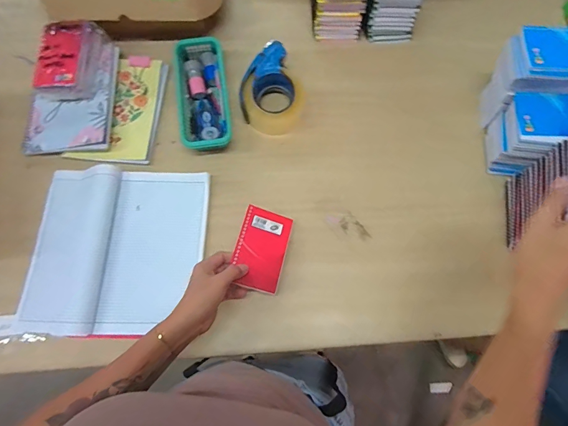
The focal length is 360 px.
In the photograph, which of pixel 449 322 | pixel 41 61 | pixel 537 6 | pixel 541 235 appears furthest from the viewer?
pixel 537 6

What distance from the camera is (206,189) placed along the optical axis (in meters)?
0.654

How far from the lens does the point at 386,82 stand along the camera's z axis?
762mm

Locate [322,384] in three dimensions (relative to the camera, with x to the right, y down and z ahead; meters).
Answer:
(0.072, 0.313, 0.658)

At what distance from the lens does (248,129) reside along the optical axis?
0.694 metres

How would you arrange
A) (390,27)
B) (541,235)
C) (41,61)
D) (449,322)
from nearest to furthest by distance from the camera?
(541,235) → (449,322) → (41,61) → (390,27)

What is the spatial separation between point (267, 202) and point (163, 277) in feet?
0.714

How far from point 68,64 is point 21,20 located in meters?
0.228

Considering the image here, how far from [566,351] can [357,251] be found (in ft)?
2.159

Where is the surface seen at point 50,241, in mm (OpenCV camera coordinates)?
(-388, 49, 628)

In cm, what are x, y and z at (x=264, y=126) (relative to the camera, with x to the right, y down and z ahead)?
(-3.6, -16.4, 68.9)

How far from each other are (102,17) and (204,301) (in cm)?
59.6

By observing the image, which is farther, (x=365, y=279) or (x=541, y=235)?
(x=365, y=279)

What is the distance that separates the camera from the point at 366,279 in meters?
0.610

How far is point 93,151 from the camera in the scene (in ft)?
2.188

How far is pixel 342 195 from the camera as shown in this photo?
65.5 centimetres

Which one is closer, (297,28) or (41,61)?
(41,61)

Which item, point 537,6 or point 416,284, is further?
point 537,6

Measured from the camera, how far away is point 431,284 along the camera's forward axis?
0.591 meters

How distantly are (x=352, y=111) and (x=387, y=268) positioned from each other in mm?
315

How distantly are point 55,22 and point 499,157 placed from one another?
0.851 m

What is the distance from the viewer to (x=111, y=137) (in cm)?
67.9

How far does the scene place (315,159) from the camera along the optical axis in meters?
0.678
